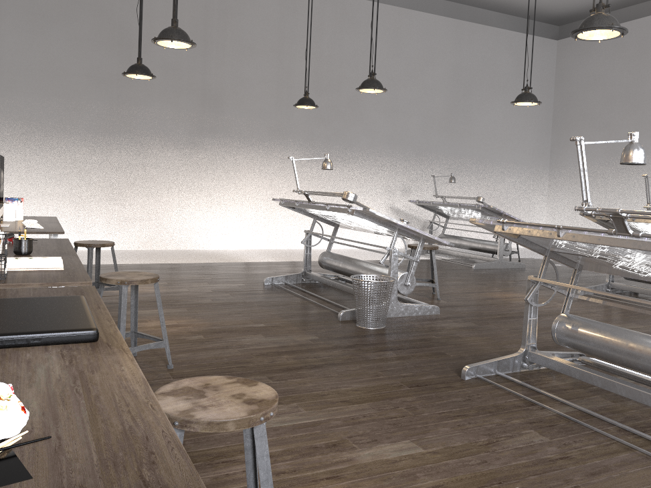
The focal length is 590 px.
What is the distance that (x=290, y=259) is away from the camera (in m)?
8.56

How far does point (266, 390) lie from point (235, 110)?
27.1 feet

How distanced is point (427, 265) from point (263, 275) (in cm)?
272

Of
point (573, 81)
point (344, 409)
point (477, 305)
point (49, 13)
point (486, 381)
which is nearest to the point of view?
point (344, 409)

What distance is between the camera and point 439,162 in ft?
36.6

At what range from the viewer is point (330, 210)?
202 inches

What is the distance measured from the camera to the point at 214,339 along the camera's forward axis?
4.03 meters

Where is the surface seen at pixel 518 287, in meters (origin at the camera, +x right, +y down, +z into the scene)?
(2.24, 0.51, 6.89)

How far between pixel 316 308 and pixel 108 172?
4863mm

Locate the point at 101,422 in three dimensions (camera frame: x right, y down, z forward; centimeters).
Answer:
(-35, 28, 95)

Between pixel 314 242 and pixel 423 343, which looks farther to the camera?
pixel 314 242

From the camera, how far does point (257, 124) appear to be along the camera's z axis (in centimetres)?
950

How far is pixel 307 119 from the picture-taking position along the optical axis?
389 inches

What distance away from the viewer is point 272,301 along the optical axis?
538 centimetres

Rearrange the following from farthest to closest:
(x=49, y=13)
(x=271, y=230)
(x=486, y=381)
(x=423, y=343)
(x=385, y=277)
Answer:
(x=271, y=230) > (x=49, y=13) > (x=385, y=277) > (x=423, y=343) > (x=486, y=381)

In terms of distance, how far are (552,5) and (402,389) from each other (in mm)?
10759

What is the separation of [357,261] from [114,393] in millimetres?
4737

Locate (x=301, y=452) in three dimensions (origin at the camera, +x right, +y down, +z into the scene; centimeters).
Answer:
(-9, 82, 238)

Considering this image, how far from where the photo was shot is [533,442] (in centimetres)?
258

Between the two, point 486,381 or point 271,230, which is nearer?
point 486,381

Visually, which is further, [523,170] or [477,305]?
[523,170]

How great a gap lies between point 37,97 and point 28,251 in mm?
6170

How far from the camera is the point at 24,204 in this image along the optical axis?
8.17 meters
